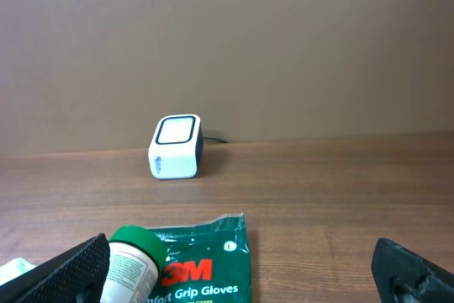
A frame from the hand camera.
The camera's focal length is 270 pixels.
Which way, leftward or rightward in the camera's view, must the green ribbed plastic lid at pixel (132, 235) be slid to knock into the packet at pixel (205, 277)? Format: JSON
Answer:
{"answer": "rightward"}
Slicing the image top to bottom at a point between the packet at pixel (205, 277) and the green ribbed plastic lid at pixel (132, 235), would the green ribbed plastic lid at pixel (132, 235) be in the right or left half? Format: JSON
Answer:
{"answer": "left"}
In photo terms, if a rope tied to the jar at pixel (138, 256) is pulled leftwards, does the jar at pixel (138, 256) move toward the centre or away from the centre? Format: JSON
Answer:
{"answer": "away from the centre"}
Sweeping right in the camera image, does the gripper travel away from or toward the jar at pixel (138, 256)? Format: JSON
Answer:
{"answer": "away from"}
